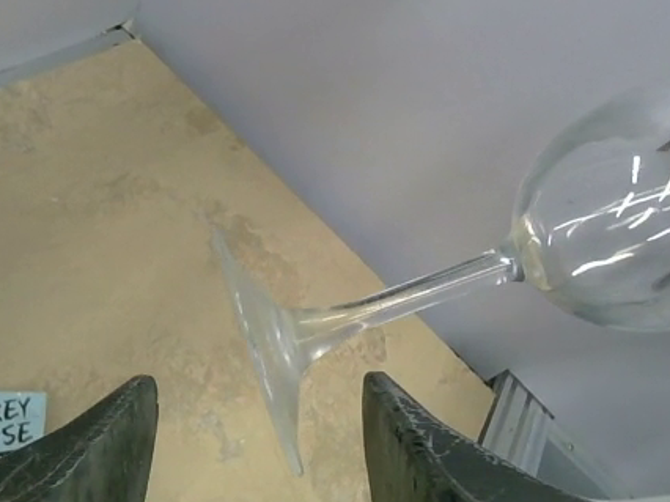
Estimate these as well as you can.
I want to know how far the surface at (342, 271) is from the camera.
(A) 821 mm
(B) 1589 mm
A

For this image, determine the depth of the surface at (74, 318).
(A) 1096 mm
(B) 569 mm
B

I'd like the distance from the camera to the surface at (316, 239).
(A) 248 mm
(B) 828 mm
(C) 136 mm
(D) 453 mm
B

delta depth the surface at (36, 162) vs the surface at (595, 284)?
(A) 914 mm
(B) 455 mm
B

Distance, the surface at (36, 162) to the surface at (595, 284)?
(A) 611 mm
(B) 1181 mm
A

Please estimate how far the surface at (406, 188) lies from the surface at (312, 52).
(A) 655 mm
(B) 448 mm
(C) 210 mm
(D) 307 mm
C

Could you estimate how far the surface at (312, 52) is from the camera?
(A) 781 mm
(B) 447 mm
A

